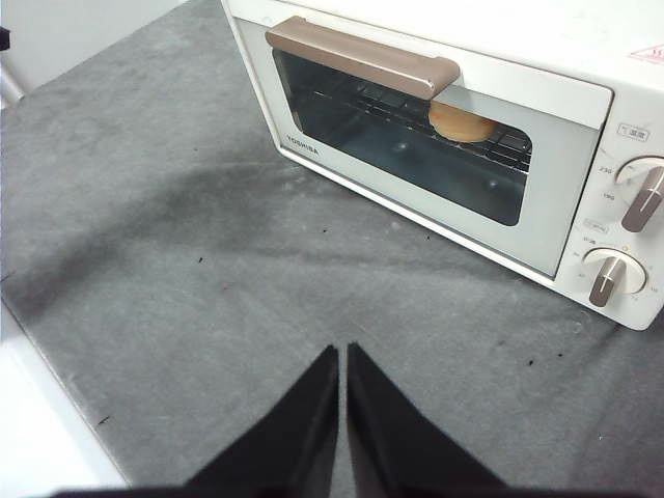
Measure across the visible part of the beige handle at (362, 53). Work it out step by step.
True span ≈ 2.3 cm
Endpoints: (356, 75), (366, 41)
Span in the image = √((366 - 356)² + (75 - 41)²) = 35 px
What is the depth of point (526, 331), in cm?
36.2
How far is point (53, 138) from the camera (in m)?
0.646
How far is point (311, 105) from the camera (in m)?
0.448
